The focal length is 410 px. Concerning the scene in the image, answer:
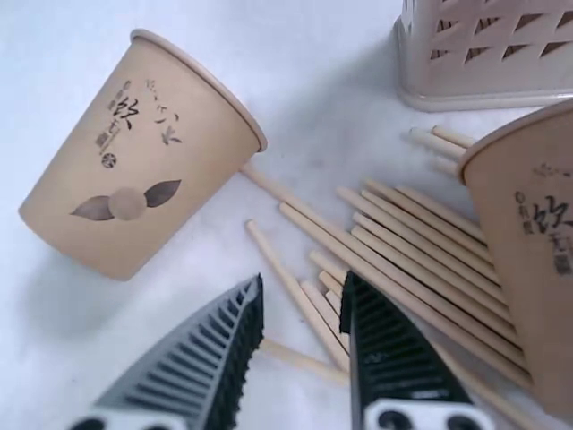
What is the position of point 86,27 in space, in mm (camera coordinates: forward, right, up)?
(231, -108, 104)

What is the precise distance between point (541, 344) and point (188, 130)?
0.404 ft

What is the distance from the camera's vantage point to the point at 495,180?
0.399ft

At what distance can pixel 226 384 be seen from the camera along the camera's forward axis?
0.304 ft

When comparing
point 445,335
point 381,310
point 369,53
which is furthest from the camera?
point 369,53

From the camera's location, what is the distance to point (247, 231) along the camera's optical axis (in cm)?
17.3

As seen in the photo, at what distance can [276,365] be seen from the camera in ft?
0.496

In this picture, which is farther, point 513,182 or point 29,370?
point 29,370

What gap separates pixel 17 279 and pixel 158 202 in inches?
3.48

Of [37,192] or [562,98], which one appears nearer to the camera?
[37,192]

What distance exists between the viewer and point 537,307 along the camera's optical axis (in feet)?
0.364

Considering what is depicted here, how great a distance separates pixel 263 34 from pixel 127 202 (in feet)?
0.407

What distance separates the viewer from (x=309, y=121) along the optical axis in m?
0.190

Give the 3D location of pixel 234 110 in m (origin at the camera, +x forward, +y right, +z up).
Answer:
(0.142, -0.015, 0.035)

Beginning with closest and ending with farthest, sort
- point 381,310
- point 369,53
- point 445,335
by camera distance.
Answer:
point 381,310 < point 445,335 < point 369,53

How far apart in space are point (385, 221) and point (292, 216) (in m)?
0.038

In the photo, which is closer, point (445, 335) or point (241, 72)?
point (445, 335)

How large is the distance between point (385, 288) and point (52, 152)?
0.170 metres

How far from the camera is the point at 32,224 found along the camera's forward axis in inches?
5.32

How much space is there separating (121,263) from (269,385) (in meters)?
0.070

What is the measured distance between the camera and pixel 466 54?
6.12 inches

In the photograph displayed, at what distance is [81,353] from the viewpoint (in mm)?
163

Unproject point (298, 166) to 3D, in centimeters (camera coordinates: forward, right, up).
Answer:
(18.2, 0.9, 2.0)
